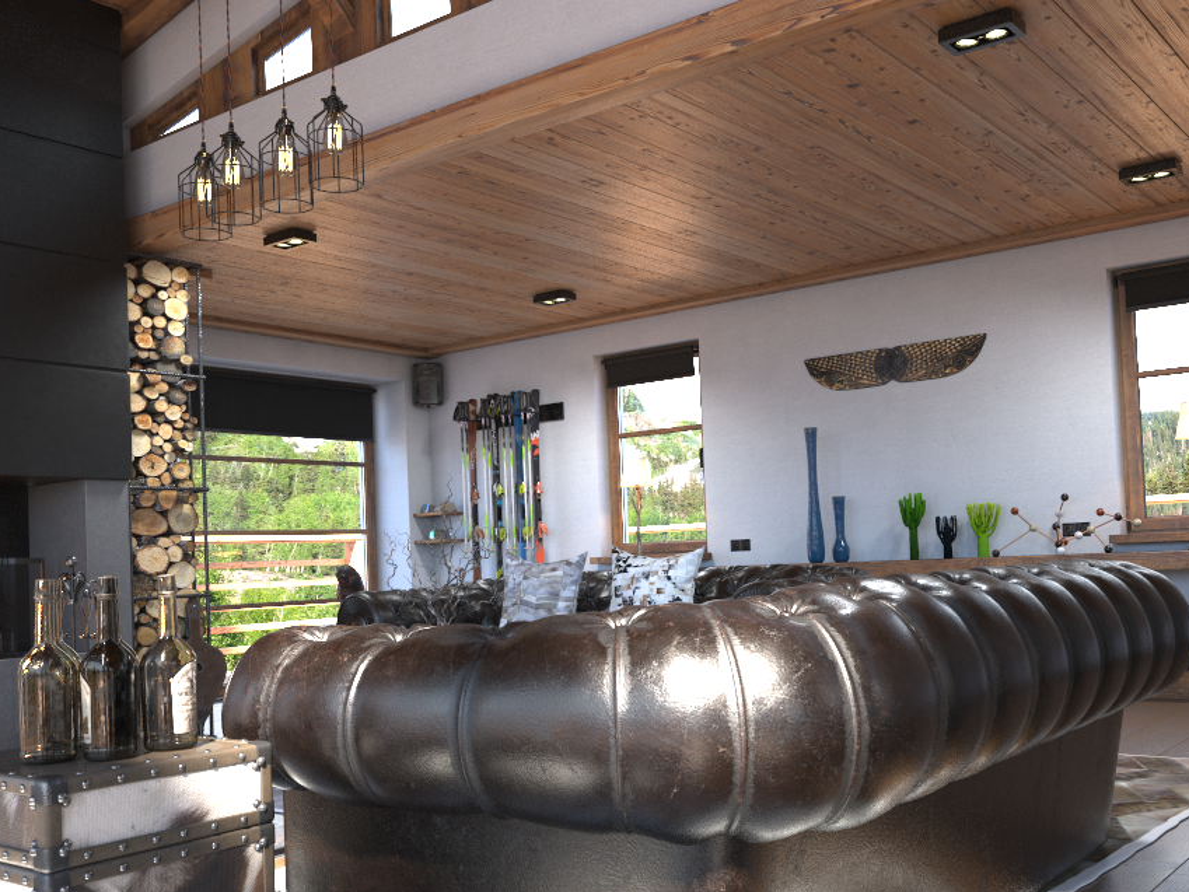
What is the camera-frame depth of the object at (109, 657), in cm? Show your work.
Edge pixels: (107, 576), (110, 760)
True size across the line of sight ≈ 29.2 cm
Size in the image = √((110 − 107)² + (760 − 576)²) = 184 px
Focal length ≈ 1240 px
Distance from the camera = focal length × true size / size in the image = 1240 × 29.2 / 184 = 196.8 cm
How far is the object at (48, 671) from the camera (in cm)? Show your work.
Edge pixels: (46, 579), (48, 763)
True size across the line of sight ≈ 29.0 cm
Size in the image = √((48 − 46)² + (763 − 579)²) = 184 px
Distance from the camera = focal length × true size / size in the image = 1240 × 29.0 / 184 = 195.4 cm
